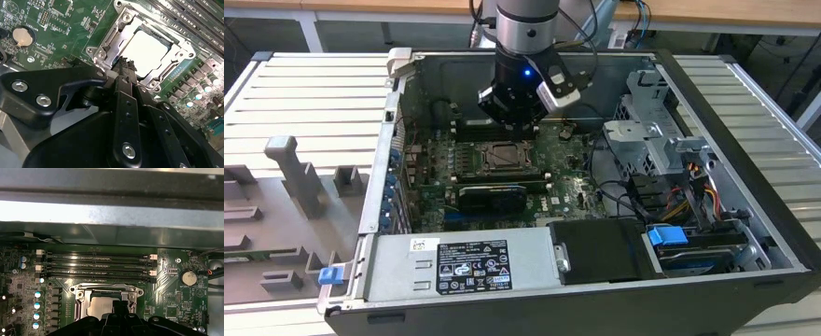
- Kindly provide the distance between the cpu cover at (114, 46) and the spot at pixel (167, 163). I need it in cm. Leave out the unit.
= 12.6
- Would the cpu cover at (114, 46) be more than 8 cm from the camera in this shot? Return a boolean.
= true
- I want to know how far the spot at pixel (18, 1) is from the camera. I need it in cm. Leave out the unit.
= 15.5
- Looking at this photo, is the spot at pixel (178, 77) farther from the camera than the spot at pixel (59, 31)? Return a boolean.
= true
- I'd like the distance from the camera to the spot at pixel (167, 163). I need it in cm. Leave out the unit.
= 6.7
